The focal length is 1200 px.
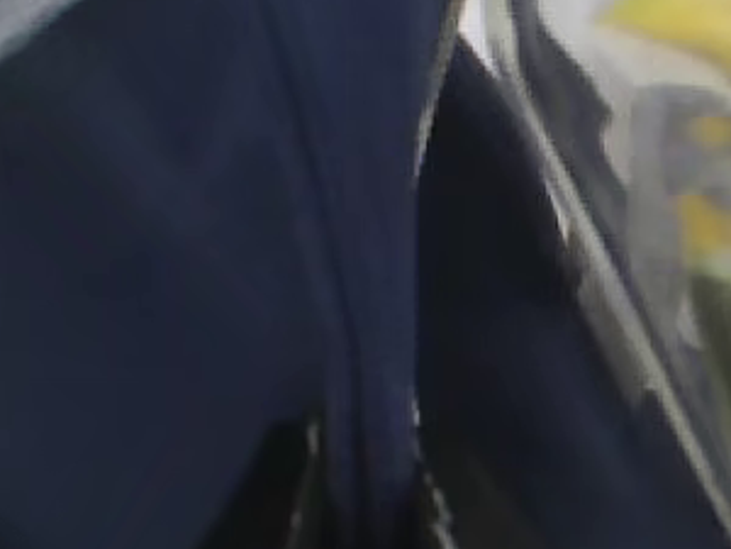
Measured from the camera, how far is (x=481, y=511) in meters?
0.10

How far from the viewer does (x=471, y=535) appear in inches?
3.71

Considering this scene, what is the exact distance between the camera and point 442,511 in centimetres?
9.8

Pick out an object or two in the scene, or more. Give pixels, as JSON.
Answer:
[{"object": "navy fabric", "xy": [86, 259]}]

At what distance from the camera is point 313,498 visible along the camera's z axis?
0.10 meters
